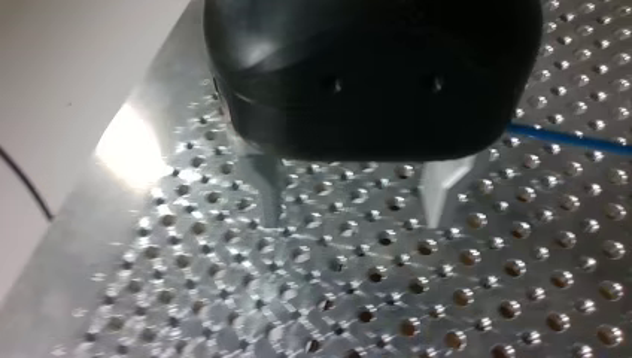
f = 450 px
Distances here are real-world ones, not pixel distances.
[INFO] Distance (the spot at [371, 336], the spot at [128, 36]): 1472 millimeters.
[INFO] measured distance the spot at [207, 302] to the spot at [364, 290]: 78 millimeters.
[INFO] Euclidean the spot at [93, 228]–the spot at [586, 20]: 318 millimeters.
[INFO] farther object (the spot at [93, 228] | the spot at [364, 290]): The spot at [93, 228].
[INFO] viewer distance to the spot at [371, 336]: 206 millimeters.
